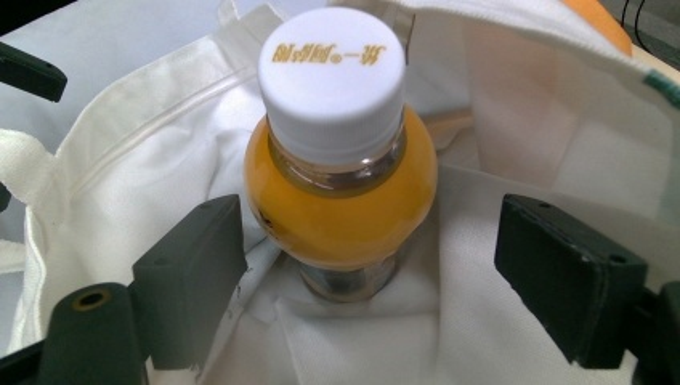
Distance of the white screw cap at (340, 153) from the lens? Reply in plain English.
72 mm from the camera.
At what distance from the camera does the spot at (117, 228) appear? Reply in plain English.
146 mm, roughly.
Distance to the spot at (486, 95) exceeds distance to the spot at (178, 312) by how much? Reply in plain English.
Around 93 mm deeper.
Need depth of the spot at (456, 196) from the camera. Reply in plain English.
The camera is 141 mm from the spot at (456, 196).
